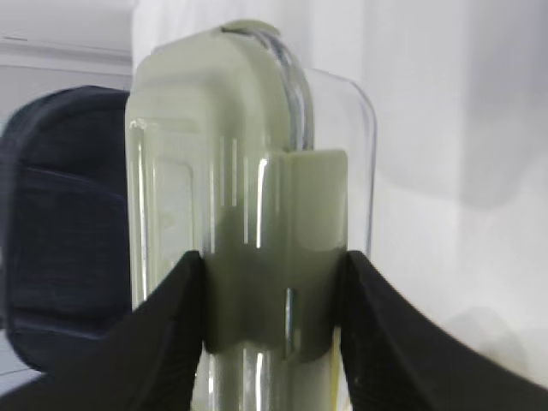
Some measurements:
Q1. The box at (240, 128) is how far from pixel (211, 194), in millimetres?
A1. about 18 mm

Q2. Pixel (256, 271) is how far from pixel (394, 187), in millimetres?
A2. about 181 mm

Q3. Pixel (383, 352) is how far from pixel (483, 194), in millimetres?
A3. about 159 mm

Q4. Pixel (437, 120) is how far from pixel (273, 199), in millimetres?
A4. about 168 mm

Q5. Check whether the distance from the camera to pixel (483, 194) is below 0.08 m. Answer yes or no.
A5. no

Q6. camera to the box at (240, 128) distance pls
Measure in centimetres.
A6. about 9.7 cm

